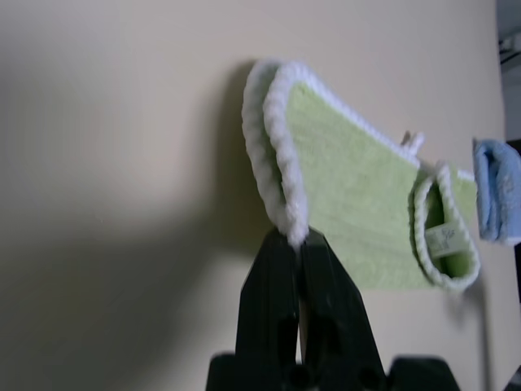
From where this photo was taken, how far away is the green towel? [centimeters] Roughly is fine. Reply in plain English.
The distance between the lens and the green towel is 19 cm.
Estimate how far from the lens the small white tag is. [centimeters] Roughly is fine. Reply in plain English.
From the viewpoint of this photo, the small white tag is 30 cm away.
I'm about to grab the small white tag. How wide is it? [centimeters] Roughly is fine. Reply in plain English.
A gripper closing on the small white tag needs an opening of about 3 cm.
